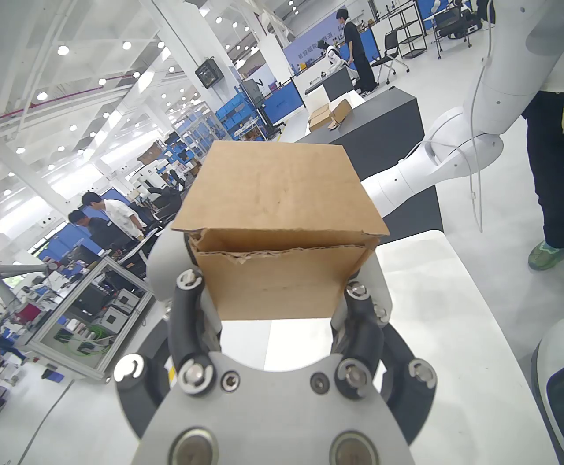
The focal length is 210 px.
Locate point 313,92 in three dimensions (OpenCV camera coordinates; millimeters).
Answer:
(422, -1544, 2230)

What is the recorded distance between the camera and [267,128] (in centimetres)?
672.0

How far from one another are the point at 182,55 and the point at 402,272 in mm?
8626

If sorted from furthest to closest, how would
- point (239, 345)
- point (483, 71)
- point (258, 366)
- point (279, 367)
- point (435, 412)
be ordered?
point (239, 345)
point (258, 366)
point (279, 367)
point (435, 412)
point (483, 71)

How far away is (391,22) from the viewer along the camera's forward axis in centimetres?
488.3

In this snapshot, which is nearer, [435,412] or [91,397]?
[435,412]

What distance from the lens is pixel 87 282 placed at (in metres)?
2.353

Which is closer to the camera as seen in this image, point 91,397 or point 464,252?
point 464,252

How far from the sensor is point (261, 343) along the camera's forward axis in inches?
59.98

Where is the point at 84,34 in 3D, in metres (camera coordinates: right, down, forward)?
(-5.077, -5.341, 4.868)

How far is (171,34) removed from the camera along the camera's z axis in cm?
589.4

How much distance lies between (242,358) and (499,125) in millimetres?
1732

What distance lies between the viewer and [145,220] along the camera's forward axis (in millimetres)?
3737

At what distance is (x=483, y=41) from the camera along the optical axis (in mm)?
3114

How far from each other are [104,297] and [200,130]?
503.7 centimetres

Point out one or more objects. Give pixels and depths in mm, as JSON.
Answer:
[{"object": "dark counter", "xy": [388, 119], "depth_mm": 935}]

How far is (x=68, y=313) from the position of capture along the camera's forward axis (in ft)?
8.252

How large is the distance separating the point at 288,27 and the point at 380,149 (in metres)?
8.229
